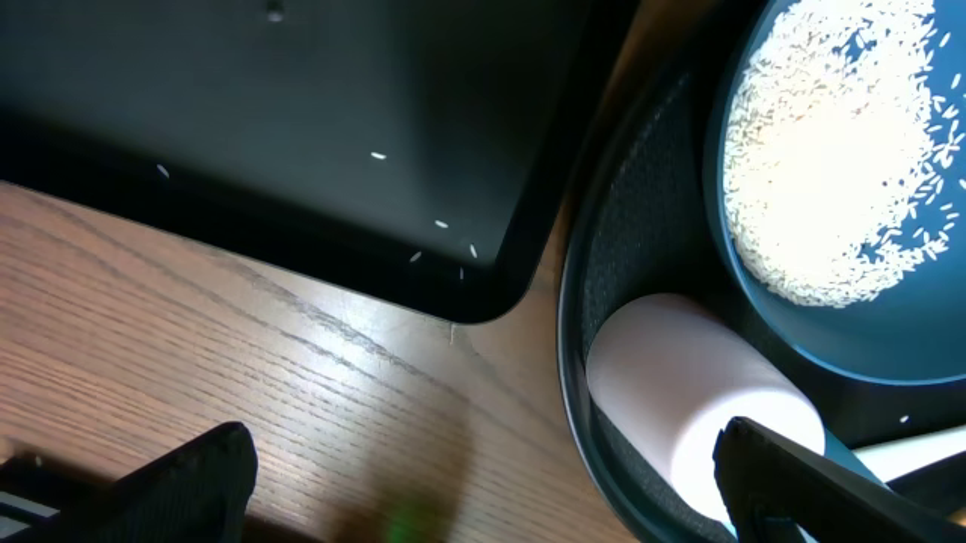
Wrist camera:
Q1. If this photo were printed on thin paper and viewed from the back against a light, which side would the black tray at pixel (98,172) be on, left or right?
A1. right

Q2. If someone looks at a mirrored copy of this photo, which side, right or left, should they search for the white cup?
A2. left

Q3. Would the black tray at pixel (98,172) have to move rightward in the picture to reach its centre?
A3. yes

